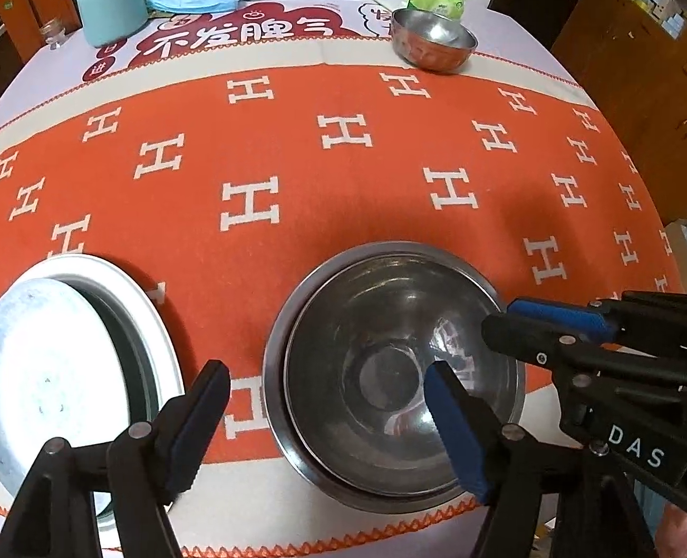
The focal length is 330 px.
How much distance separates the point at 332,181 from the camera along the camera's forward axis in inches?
10.08

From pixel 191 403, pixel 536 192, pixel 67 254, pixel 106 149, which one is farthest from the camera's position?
pixel 536 192

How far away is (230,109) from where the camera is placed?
0.900 feet

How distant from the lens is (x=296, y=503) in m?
0.170

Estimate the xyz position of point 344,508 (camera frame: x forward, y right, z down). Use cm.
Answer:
(17.3, 0.3, 14.9)

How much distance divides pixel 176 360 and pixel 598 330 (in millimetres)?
227

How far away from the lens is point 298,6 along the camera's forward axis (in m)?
0.382

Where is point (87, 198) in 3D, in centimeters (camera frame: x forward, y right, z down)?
(22.2, -23.2, -7.5)

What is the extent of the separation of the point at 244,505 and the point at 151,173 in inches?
10.76

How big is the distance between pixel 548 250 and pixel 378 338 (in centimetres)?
20.1

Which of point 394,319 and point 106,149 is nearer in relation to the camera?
point 394,319

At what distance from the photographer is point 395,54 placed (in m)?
0.344

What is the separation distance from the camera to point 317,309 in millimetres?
166

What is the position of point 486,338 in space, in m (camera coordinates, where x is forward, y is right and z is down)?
(0.140, 0.067, 0.028)

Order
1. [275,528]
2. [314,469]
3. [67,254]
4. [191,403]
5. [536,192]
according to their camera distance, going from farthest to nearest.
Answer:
[536,192] → [67,254] → [275,528] → [314,469] → [191,403]

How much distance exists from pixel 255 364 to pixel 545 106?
505 mm

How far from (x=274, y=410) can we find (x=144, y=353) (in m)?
0.098

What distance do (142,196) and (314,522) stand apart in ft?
0.928

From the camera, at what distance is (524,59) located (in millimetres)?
418

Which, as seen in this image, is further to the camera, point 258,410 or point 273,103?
point 273,103

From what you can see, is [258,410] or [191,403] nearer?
[191,403]

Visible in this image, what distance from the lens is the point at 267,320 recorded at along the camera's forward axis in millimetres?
211

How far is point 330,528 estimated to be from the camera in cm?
16.6
